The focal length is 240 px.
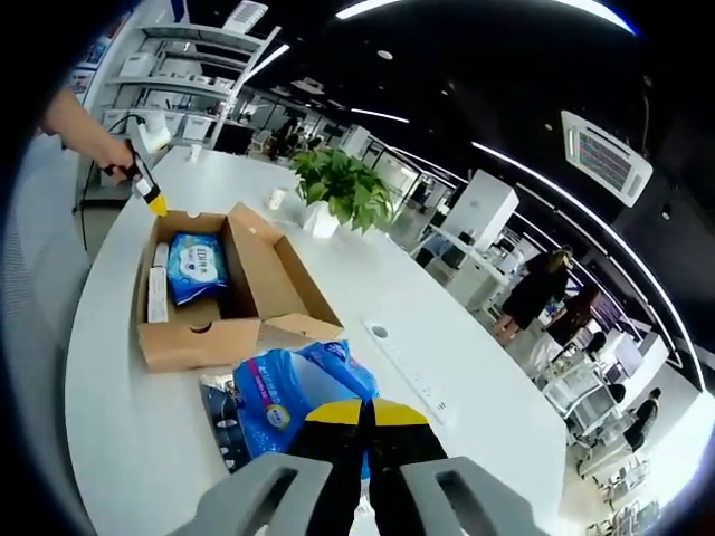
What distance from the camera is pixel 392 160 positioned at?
597.0cm

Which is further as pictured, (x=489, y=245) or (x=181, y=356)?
(x=489, y=245)

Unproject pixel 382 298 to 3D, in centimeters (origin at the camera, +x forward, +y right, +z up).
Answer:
(66.4, 4.5, -3.0)

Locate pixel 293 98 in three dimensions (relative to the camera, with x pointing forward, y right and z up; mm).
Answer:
(4761, -2039, 5266)

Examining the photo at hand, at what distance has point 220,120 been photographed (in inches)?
54.70

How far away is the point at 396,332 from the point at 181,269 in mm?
480

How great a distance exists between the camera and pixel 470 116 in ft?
9.567

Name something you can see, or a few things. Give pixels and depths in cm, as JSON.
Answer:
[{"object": "plant", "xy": [341, 190], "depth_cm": 68.0}, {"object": "table", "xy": [469, 413], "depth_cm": 43.2}]

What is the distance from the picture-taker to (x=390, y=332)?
1.802 ft

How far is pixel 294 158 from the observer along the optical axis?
672mm

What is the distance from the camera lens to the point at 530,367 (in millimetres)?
2118

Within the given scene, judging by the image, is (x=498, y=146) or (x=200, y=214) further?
(x=498, y=146)

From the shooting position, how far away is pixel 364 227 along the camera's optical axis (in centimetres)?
71.4

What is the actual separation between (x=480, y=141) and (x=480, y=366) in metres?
4.574

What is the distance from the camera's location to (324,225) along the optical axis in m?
0.776

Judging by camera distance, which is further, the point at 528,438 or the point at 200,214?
the point at 528,438

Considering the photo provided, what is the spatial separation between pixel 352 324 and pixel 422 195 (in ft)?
21.667

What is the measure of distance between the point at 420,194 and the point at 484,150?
276.0 centimetres
